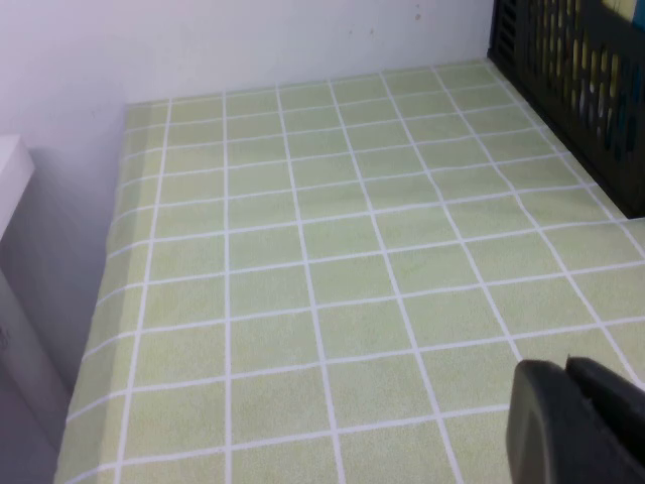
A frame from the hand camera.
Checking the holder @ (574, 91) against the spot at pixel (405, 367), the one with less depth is the spot at pixel (405, 367).
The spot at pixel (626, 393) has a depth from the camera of 95 millimetres.
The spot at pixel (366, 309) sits 342 millimetres from the camera.
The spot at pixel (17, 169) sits 522 millimetres from the camera.
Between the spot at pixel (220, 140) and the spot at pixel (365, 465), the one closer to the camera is the spot at pixel (365, 465).
